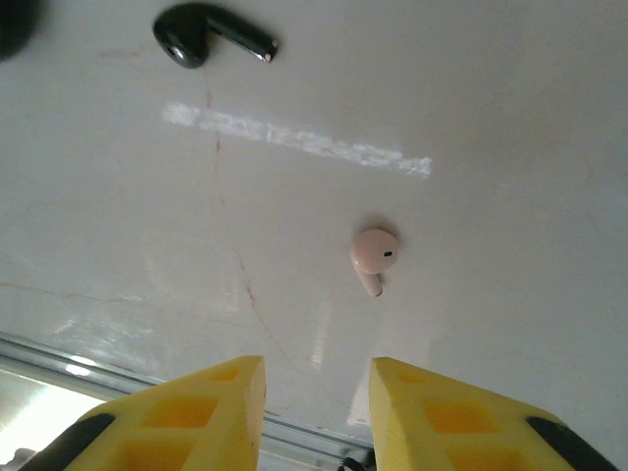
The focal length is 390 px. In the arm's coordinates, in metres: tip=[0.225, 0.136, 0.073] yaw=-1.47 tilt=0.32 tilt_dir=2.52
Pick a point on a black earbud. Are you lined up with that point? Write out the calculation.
Black earbud: pixel (183, 30)
Going straight down, the gripper lands at: (352, 225)
Gap right in the image: about -0.047 m
Gap up in the image: about 0.063 m
Image right, in the arm's axes = (cos(yaw), sin(yaw)) = (cos(-1.47), sin(-1.47)) = (0.101, -0.995)
Image up, in the arm's axes = (-sin(yaw), cos(yaw)) = (0.995, 0.101)
Move = gap right * image right + gap up * image up = -0.047 * (0.101, -0.995) + 0.063 * (0.995, 0.101) = (0.058, 0.053) m
Goal = tip + move = (0.225, 0.136) + (0.058, 0.053) = (0.283, 0.189) m
Length of the move = sqrt(0.058^2 + 0.053^2) = 0.079 m
Lined up (within 0.02 m)? 0.079 >= 0.02, so no
